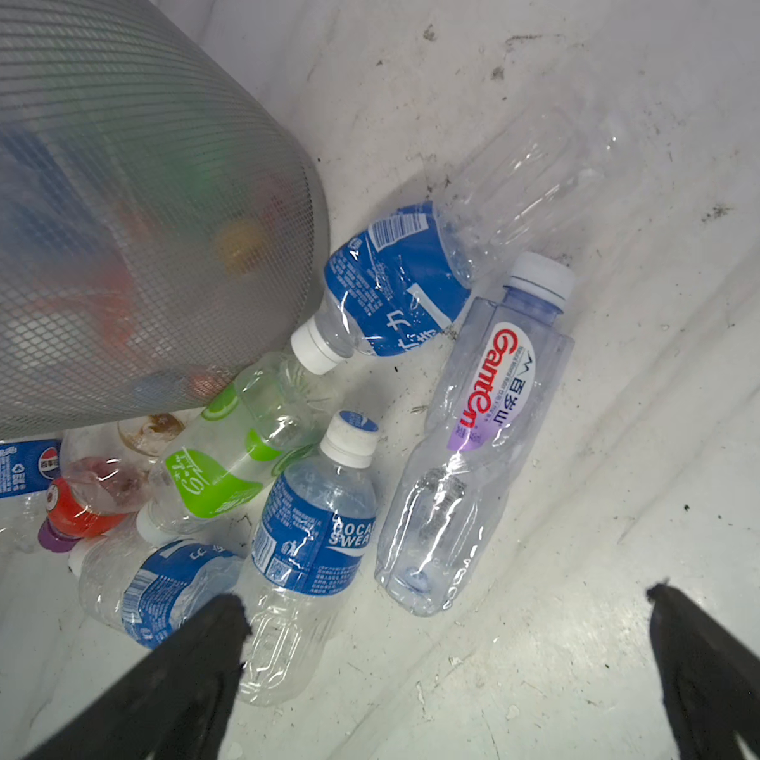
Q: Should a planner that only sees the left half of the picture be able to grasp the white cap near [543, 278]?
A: No.
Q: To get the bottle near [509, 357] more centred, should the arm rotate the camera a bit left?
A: No.
